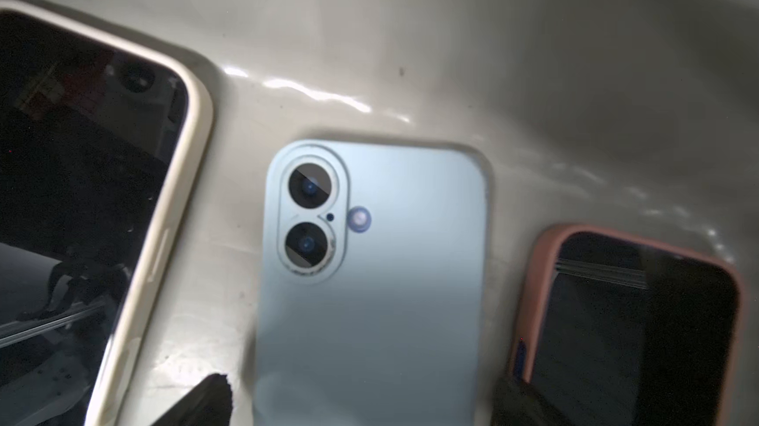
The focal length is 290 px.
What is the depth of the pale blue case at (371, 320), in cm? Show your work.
True span ≈ 7.4 cm
Edges: (259, 313), (479, 327)
Span in the image = √((479 − 259)² + (327 − 313)²) = 220 px
Distance = focal length × true span ÷ span in the image = 290 × 7.4 ÷ 220 = 9.8 cm
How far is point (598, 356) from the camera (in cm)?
10.4
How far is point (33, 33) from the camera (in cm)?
9.0
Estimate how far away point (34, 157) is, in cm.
9.1
